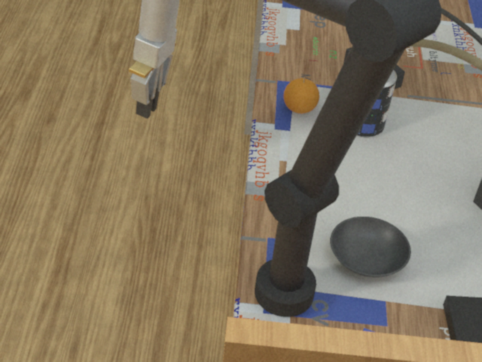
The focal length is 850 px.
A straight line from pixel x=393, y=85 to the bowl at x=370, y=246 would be 29 centimetres long.
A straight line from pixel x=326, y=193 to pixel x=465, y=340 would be 28 centimetres long.
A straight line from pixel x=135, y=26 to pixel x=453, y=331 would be 211 centimetres long.
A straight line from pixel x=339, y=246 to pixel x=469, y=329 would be 21 centimetres long.
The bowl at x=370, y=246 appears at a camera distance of 122 centimetres.
